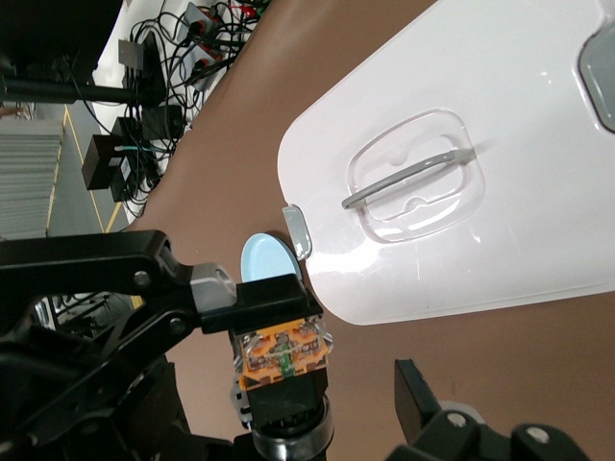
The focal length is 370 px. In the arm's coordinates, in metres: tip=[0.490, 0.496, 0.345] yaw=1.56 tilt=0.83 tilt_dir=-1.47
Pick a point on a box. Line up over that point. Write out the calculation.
Box: pixel (461, 173)
Spot straight below the gripper: (285, 367)
Error right in the image ~ -0.018 m, after correcting for the viewing angle (in raw pixels, the point is right of the landing spot)
Error up in the image ~ 0.078 m
Image right, in the arm's axes = (cos(yaw), sin(yaw)) = (cos(1.56), sin(1.56)) = (0.011, 1.000)
Image up, in the arm's axes = (-sin(yaw), cos(yaw)) = (-1.000, 0.011)
Move = error right * image right + error up * image up = -0.018 * (0.011, 1.000) + 0.078 * (-1.000, 0.011) = (-0.078, -0.017) m
Target = tip + move = (0.490, 0.496) + (-0.078, -0.017) = (0.412, 0.479) m
Distance to move = sqrt((-0.078)**2 + (-0.017)**2) = 0.080 m
Lined up before moving (within 0.02 m)? 0.080 >= 0.02, so no
